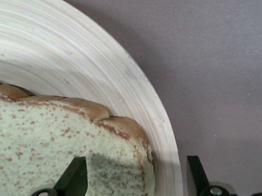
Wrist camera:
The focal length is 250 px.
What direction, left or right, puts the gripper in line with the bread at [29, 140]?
left
